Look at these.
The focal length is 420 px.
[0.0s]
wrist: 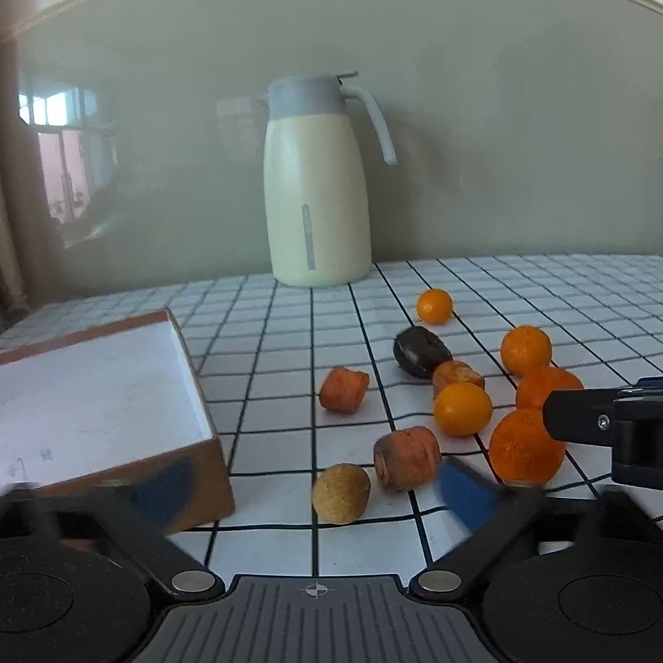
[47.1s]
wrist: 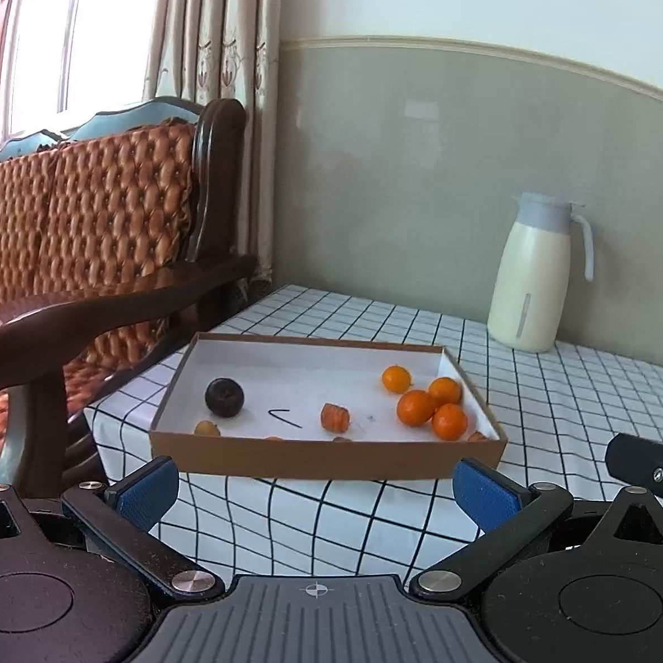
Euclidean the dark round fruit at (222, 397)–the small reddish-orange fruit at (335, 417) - 12.0 cm
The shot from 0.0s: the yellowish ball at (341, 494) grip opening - 2.6 cm
